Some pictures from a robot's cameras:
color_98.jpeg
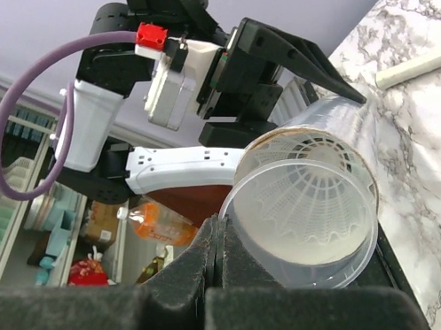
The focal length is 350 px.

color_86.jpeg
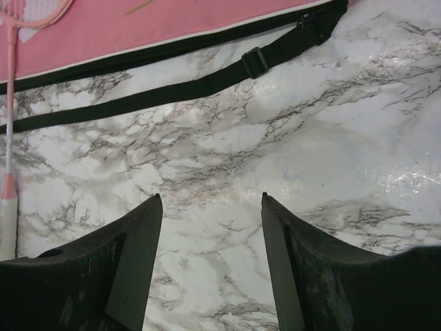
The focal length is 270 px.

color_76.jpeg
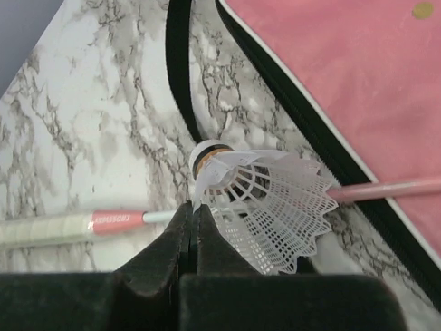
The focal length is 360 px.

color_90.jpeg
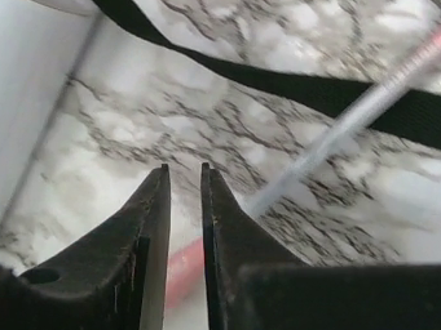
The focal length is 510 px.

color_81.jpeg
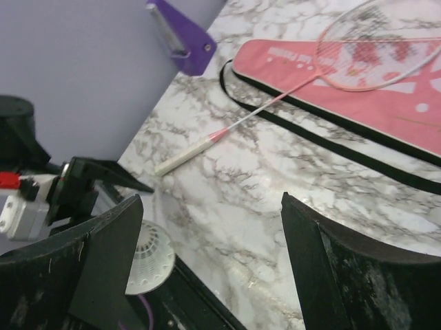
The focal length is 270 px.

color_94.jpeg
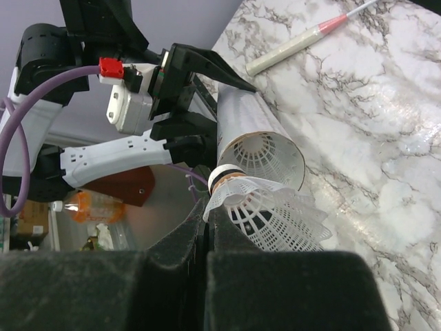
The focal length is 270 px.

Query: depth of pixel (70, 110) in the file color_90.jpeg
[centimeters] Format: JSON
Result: {"estimate_cm": 24.9}
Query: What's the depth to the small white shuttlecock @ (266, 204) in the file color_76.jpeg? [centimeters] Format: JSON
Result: {"estimate_cm": 19.0}
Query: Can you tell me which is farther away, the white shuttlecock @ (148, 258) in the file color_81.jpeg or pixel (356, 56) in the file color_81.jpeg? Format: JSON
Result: {"estimate": "pixel (356, 56) in the file color_81.jpeg"}
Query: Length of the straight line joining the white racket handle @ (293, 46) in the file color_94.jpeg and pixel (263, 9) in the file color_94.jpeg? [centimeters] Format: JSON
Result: {"estimate_cm": 16.2}
